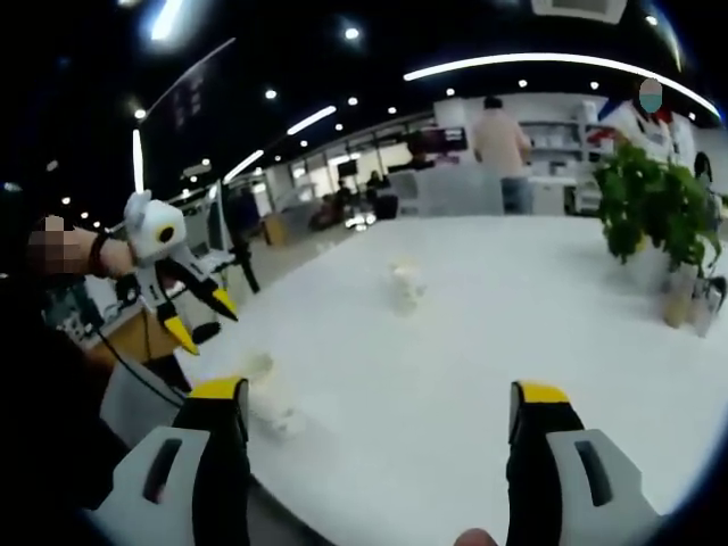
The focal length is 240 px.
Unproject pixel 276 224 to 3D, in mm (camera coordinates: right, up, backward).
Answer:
(-2256, 1185, -5063)

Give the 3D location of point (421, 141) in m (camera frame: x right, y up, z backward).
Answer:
(0.529, 1.598, -2.503)

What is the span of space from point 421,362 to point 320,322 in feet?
0.824

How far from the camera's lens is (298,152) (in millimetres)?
5263

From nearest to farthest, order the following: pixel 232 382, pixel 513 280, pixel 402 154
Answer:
pixel 232 382
pixel 513 280
pixel 402 154

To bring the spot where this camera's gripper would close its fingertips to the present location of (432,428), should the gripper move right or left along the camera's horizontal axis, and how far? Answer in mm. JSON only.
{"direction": "right", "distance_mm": 52}

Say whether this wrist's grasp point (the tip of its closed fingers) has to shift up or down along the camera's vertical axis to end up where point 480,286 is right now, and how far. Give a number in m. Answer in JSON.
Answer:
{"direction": "up", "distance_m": 0.035}

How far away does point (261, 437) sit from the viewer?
0.806ft

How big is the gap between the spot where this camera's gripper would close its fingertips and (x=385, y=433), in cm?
16.7

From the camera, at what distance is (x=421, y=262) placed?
686 millimetres

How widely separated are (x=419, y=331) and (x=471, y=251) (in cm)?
38.3

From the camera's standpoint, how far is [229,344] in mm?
485

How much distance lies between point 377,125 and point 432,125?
1353mm

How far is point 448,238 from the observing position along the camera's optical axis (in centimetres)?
84.8

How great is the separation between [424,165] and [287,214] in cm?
387.7

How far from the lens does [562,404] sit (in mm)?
68

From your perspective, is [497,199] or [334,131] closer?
[497,199]

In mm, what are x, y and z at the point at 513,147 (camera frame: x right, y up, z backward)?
(1328, 1259, -1824)

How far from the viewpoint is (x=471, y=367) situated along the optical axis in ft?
0.984

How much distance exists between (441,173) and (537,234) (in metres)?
0.610

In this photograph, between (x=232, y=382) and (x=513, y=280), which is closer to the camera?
(x=232, y=382)

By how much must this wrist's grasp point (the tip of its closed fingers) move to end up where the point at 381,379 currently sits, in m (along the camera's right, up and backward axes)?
(-0.004, -0.090, -0.193)

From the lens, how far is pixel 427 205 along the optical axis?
4.030ft

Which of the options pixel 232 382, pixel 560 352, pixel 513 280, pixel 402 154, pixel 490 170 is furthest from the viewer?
pixel 402 154

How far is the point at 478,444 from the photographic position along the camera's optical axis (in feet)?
0.636

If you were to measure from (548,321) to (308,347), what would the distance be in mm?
433

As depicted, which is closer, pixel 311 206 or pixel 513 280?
pixel 513 280
